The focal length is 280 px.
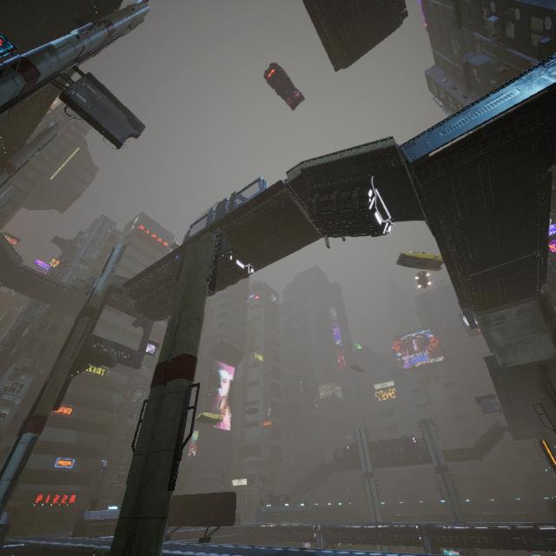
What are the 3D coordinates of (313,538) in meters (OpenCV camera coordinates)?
(4.79, 35.45, 37.88)

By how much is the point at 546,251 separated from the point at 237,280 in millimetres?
21981

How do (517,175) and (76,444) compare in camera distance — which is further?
(76,444)

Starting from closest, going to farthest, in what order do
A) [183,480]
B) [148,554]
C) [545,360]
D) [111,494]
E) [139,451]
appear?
[148,554], [139,451], [545,360], [111,494], [183,480]

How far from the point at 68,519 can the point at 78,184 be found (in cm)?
5927

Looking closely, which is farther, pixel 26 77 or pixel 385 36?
pixel 385 36

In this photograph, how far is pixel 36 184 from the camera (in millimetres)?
49500

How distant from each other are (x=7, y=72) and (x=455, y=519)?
238ft

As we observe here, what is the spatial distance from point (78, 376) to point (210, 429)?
28508mm

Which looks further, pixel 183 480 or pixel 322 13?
pixel 183 480

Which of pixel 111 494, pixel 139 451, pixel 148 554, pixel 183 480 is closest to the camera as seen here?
pixel 148 554

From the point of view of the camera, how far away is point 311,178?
56.0 ft

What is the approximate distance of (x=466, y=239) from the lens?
16.8m

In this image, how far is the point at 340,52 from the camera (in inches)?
852

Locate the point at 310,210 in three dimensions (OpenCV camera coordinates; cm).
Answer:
(197, -408, 1684)

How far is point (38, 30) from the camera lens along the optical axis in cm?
2033

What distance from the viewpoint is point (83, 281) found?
3684 centimetres

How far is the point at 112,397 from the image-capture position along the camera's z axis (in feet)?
144

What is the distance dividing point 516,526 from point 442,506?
67964 mm

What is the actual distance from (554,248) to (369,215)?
31157mm

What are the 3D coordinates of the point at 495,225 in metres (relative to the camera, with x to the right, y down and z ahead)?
(12.51, -3.02, 15.98)

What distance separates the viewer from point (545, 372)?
2389 centimetres

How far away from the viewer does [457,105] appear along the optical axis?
112 feet
